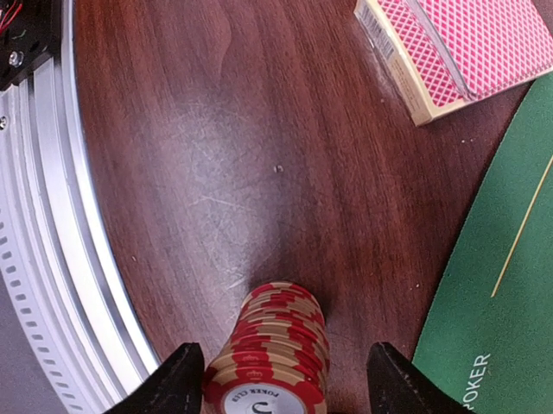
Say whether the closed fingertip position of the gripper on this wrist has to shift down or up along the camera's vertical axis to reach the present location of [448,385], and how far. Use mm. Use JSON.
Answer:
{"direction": "down", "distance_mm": 51}

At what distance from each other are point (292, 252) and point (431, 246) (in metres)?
0.07

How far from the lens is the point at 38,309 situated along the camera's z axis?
0.493 ft

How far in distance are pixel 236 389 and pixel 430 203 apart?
11.2cm

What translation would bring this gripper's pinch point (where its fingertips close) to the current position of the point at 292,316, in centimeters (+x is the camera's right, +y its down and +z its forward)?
(0.3, -1.4, 0.9)

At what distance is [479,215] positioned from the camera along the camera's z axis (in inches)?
4.73

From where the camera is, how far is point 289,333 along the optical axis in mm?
90

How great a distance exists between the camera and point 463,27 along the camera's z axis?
8.2 cm

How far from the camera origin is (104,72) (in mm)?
134

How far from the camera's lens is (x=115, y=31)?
131 millimetres

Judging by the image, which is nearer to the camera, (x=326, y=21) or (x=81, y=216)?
(x=326, y=21)

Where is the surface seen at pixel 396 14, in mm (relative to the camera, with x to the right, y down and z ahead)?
(48, -80, 98)

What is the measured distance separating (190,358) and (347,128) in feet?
0.36

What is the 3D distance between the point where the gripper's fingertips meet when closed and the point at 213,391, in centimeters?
2.7

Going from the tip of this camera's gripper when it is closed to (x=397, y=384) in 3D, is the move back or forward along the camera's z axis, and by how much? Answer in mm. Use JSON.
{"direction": "back", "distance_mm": 22}

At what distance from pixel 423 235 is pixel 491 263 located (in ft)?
0.14

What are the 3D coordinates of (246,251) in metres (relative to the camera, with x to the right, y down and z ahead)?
(-0.016, 0.022, 0.134)

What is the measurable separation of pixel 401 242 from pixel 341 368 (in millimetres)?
73

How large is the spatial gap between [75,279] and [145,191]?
0.259ft

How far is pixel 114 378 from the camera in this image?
150mm

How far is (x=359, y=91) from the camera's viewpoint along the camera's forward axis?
12.3 centimetres

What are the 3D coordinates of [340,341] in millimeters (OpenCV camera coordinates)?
(30, 69, 134)

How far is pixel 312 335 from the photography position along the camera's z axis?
0.10 m
